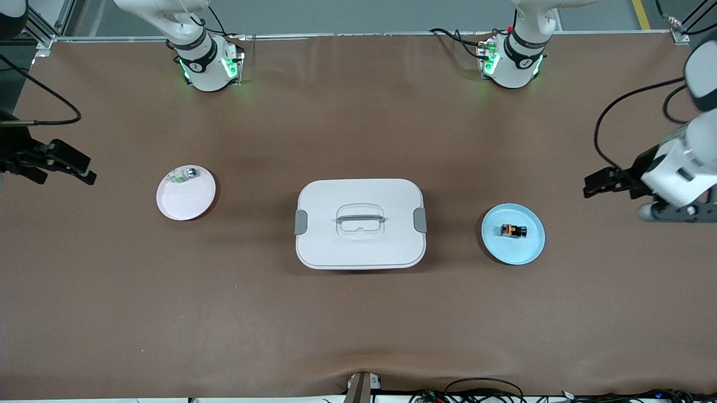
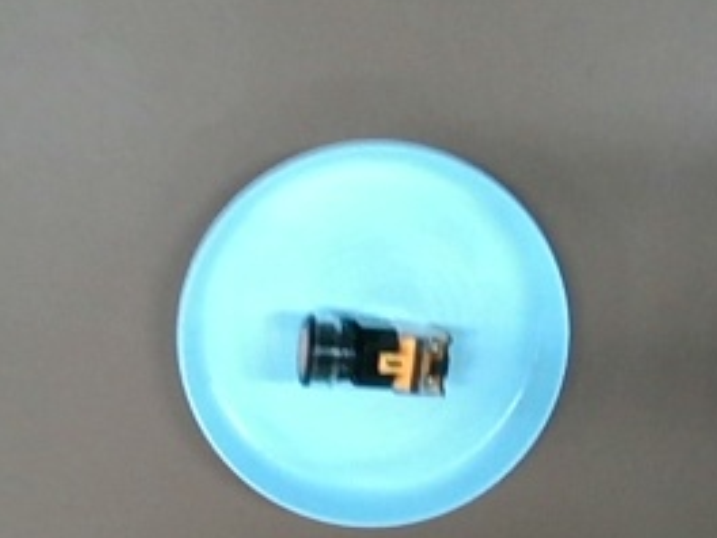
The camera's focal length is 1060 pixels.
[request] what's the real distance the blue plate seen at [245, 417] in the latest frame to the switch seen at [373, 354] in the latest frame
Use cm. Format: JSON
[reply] {"answer_cm": 7.8}
